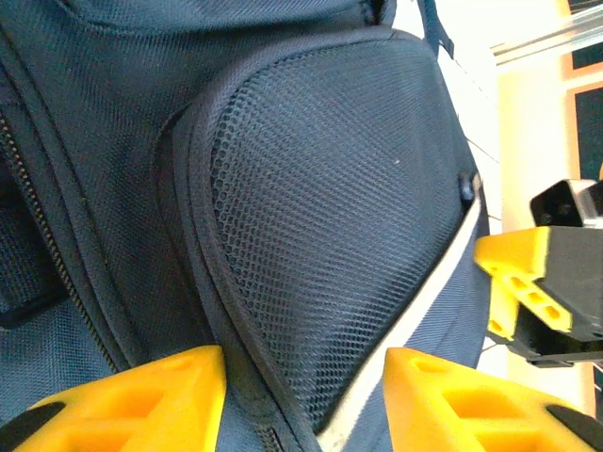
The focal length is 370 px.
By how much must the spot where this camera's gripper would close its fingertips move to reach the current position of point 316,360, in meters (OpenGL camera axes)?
(0.003, -0.001, -0.007)

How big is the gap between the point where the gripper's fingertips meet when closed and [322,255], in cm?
3.1

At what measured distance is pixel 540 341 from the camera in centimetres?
24.6

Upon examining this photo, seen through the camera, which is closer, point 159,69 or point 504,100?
point 159,69

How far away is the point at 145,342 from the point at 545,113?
2.527 feet

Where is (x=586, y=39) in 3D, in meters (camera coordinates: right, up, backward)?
(0.480, 0.317, -0.620)

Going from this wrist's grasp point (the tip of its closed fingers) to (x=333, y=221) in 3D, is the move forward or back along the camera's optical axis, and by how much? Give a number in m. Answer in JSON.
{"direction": "forward", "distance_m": 0.021}

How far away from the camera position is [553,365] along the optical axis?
0.251 meters

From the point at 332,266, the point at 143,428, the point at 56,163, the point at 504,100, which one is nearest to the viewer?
the point at 143,428

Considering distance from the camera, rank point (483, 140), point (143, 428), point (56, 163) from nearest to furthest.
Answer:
point (143, 428) < point (56, 163) < point (483, 140)

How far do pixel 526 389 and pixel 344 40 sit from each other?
117mm

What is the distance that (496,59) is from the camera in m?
0.680

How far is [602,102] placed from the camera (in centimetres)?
60.8

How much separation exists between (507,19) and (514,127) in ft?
0.603

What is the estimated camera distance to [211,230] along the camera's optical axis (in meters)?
0.086

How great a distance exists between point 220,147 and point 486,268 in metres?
0.189

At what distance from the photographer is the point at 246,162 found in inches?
3.69

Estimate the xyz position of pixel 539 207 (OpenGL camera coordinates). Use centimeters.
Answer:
(18.9, 1.6, -29.1)

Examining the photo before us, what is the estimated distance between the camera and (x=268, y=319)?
0.092 metres

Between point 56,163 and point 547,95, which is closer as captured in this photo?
point 56,163

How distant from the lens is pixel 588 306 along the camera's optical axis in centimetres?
19.2

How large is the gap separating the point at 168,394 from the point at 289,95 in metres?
0.081

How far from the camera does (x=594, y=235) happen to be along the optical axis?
0.208 meters

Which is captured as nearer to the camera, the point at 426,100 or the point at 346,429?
the point at 346,429

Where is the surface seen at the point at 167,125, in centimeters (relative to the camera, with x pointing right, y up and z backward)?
(-3.7, 2.9, -10.5)

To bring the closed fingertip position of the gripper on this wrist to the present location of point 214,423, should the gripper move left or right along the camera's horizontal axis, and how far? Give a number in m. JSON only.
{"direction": "left", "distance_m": 0.021}
